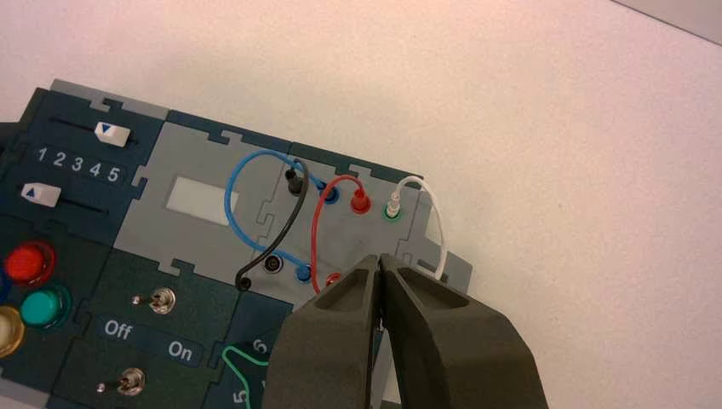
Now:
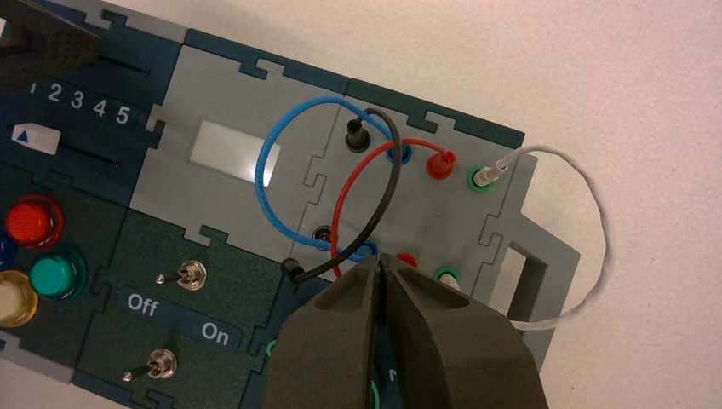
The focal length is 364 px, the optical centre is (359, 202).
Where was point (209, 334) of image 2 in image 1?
[174, 351]
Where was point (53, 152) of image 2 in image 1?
[53, 205]
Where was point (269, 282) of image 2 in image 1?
[227, 303]
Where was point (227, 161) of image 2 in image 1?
[196, 207]
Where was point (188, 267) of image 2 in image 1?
[160, 293]
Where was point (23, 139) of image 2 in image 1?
[30, 194]
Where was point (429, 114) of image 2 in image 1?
[351, 166]
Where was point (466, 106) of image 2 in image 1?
[394, 163]
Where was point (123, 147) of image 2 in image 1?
[111, 199]
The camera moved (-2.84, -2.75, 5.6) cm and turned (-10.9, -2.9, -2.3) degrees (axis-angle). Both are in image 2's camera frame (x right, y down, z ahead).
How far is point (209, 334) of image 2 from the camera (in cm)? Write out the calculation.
Same point in image 1: (174, 351)
Lens distortion: small
Corrected for the turn = (174, 351) rotated by (10.9, 2.9, 2.3) degrees = (202, 266)
Shift in y = 266 - 334 = -68 px
Pixels from centre = 266 - 202 = 64 px
Depth = (focal length * move down - pixels from centre * move ahead) / shift = (364 * (-2.75) - 64 * 5.6) / (-68) = (-1001 - 358.4) / (-68) = -1359.4 / (-68) = 20.0 cm
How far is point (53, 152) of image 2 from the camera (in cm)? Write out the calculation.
Same point in image 1: (53, 205)
Lens distortion: small
Corrected for the turn = (53, 205) rotated by (10.9, 2.9, 2.3) degrees = (79, 125)
Shift in y = 125 - 152 = -27 px
Pixels from centre = 125 - 202 = -77 px
Depth = (focal length * move down - pixels from centre * move ahead) / shift = (364 * (-2.75) - (-77) * 5.6) / (-27) = (-1001 - (-431.2)) / (-27) = -569.8 / (-27) = 21.1 cm
